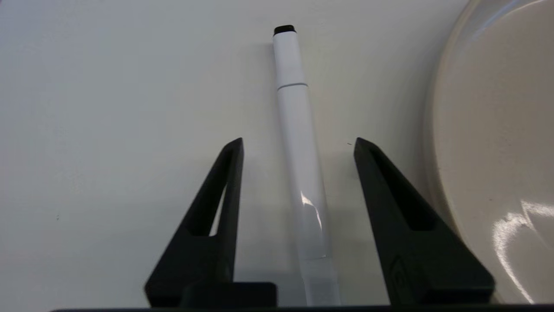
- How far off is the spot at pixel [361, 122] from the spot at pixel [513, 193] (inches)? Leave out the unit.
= 3.0
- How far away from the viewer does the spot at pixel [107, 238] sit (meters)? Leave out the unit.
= 0.145
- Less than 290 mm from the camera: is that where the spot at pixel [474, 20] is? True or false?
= True.
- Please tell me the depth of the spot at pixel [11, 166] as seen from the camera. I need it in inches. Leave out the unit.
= 6.3
